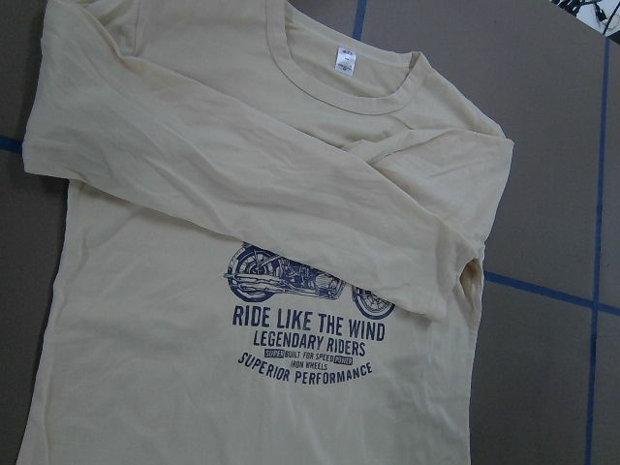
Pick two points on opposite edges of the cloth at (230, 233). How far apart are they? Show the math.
Physical size ~ 40.6 cm
Edge pixels: (66, 230), (486, 238)
Size in pixels = sqrt((486 - 66)**2 + (238 - 230)**2) = 420 px
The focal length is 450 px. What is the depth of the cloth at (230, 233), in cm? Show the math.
Distance = focal length * physical size / size in pixels = 450 * 40.6 / 420 = 43.5 cm
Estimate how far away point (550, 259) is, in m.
0.556
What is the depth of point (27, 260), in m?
0.326
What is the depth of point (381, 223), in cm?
45.2
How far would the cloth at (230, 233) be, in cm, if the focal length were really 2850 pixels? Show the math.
Distance = focal length * physical size / size in pixels = 2850 * 40.6 / 420 = 275.5 cm
